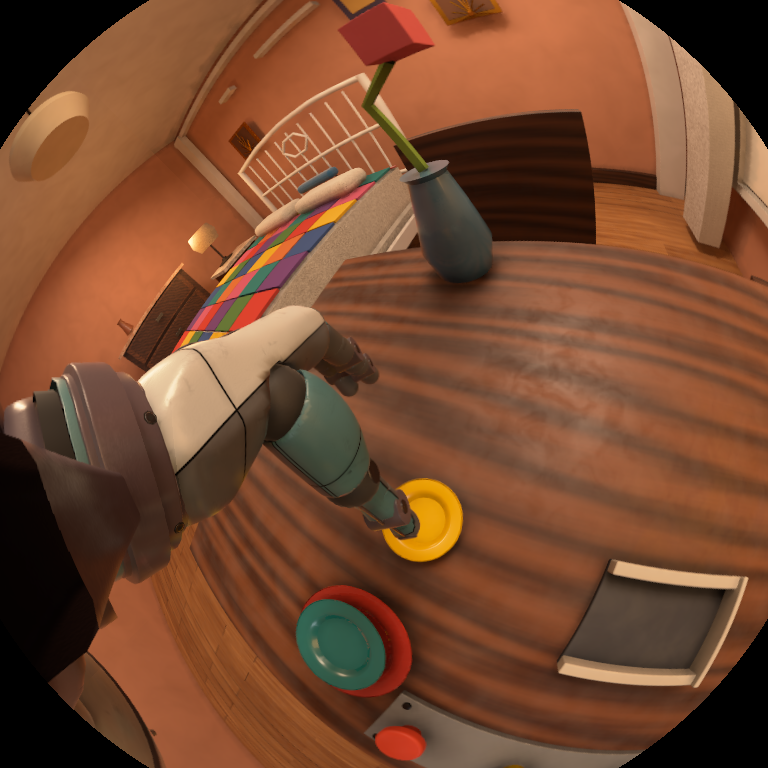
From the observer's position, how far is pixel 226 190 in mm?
3052

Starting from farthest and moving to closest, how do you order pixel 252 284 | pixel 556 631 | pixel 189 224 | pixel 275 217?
pixel 189 224, pixel 275 217, pixel 252 284, pixel 556 631

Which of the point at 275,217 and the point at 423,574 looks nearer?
the point at 423,574

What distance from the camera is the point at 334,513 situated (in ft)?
1.02

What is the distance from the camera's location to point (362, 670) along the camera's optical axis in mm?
164

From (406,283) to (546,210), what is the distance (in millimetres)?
408

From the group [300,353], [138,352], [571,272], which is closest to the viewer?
[300,353]

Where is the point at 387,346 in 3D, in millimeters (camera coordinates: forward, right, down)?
(409, 5, -57)

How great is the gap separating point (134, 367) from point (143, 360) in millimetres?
1022

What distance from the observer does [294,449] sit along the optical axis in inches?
3.76

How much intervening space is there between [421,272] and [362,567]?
0.47 meters

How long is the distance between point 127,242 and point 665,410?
507.1cm

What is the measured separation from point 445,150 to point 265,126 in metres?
3.41

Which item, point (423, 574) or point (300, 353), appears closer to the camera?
point (300, 353)

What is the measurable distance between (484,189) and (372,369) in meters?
0.58

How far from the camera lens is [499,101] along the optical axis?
46.05 inches

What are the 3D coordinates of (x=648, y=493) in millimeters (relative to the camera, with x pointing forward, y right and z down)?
(152, 247, 102)

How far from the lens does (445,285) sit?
0.42 metres

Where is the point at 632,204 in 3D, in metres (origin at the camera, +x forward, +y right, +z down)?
(1.068, 1.834, -1.325)

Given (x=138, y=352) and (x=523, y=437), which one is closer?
(x=523, y=437)

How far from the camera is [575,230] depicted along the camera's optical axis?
46.4 centimetres

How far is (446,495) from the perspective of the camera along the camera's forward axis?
0.812ft

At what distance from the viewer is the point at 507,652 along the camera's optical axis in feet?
0.47
